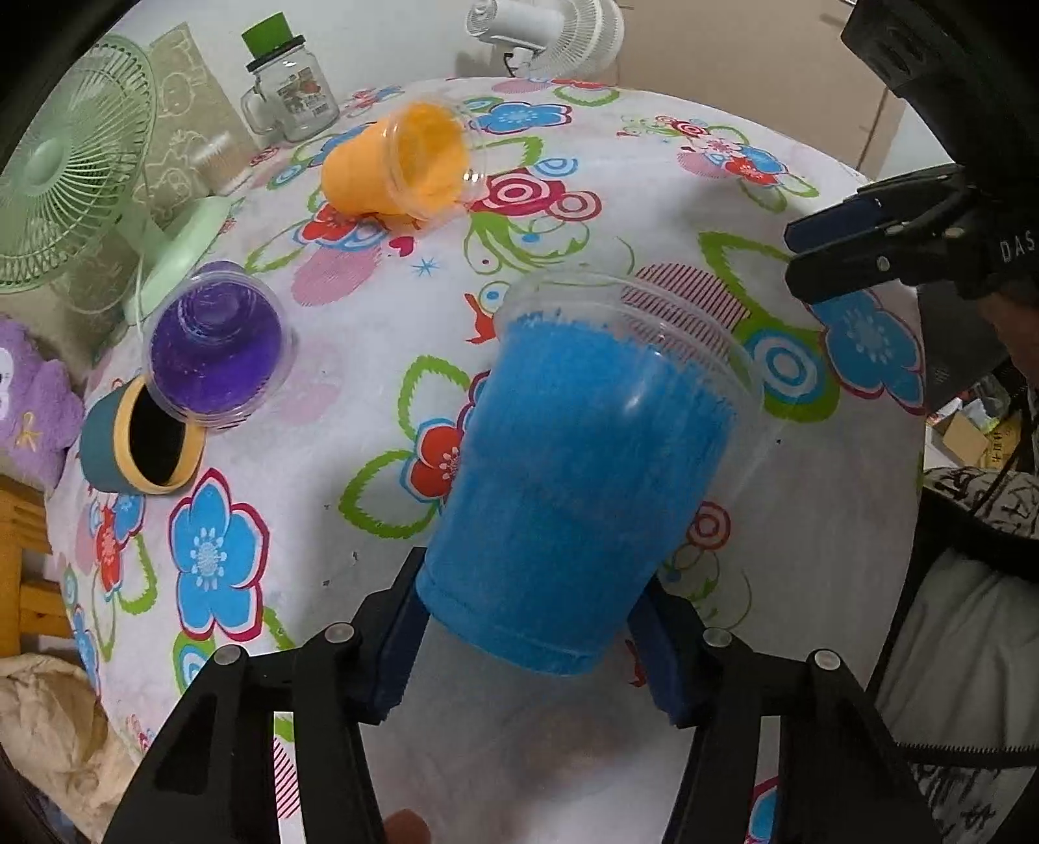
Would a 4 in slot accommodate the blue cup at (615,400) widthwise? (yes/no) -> yes
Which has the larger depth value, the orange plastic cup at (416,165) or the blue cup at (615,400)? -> I'd go with the orange plastic cup.
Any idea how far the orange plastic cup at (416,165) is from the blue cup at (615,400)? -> approx 9.3 in
